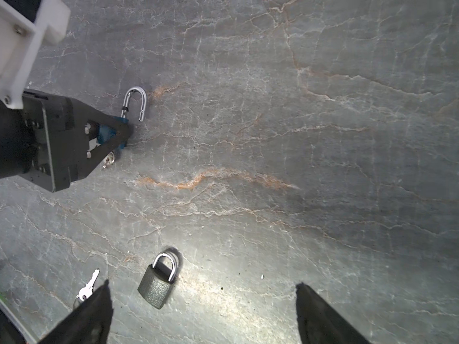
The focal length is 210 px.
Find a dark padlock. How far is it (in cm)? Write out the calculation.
Pixel: (155, 286)
Edges: (145, 272), (172, 284)
Size in the image = √((172 - 145)² + (284 - 272)²) = 30 px
True size ≈ 3.1 cm
Distance = focal length · true size / size in the image = 210 · 3.1 / 30 = 21.7 cm
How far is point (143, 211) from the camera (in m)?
0.241
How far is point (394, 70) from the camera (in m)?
0.170
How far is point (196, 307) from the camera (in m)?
0.208
